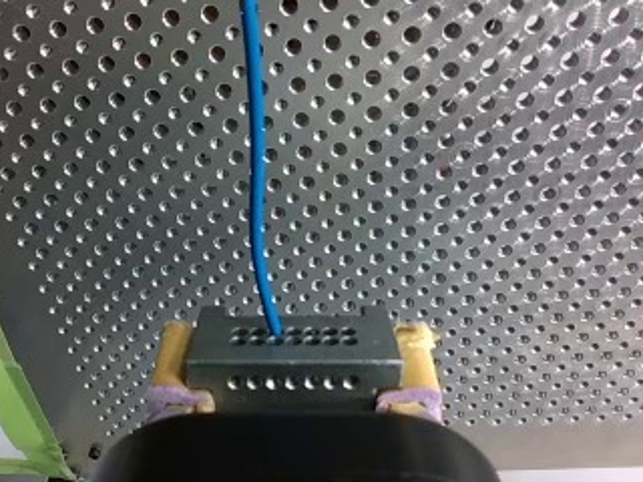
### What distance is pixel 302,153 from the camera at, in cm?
35.4 centimetres.

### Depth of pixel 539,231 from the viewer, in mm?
382 millimetres or so.

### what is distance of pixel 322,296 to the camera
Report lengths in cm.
41.3 centimetres from the camera.

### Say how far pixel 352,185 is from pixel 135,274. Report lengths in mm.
~160 millimetres

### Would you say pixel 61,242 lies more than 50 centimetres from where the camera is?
No

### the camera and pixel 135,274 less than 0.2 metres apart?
No

